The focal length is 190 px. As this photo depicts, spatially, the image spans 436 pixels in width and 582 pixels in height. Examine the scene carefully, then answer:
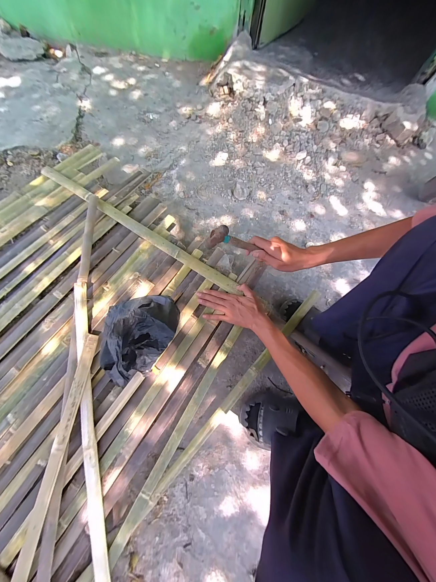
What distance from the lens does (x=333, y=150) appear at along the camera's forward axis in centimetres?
91.6

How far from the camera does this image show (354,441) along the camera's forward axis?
24.0 centimetres

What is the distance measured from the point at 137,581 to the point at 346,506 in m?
0.631

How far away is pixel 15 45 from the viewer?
1203mm

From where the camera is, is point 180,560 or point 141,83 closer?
point 180,560

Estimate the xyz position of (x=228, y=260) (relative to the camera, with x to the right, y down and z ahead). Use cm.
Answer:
(3.7, -10.6, 65.5)

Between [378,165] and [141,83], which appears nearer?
[378,165]

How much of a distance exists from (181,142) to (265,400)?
1128 mm

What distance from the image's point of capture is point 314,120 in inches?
37.82

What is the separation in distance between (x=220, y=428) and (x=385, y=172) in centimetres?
131.7

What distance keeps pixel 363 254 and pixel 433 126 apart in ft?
4.510

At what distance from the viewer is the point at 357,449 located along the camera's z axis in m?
0.232

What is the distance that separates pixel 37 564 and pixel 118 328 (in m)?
0.548

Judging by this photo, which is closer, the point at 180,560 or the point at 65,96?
the point at 180,560

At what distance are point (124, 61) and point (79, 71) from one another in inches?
10.57

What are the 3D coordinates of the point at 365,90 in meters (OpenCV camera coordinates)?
(0.812, -1.104, 1.050)

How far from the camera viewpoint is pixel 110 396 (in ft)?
1.660

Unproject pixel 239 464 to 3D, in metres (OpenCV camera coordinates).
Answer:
(0.060, 0.474, 0.522)

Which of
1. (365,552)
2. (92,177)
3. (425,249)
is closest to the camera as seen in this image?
(365,552)

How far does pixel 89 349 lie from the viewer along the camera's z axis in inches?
19.38

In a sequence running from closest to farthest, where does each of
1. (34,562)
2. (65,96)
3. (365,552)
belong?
1. (365,552)
2. (34,562)
3. (65,96)

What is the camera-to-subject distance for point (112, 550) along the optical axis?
16.72 inches

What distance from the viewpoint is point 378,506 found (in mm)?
193
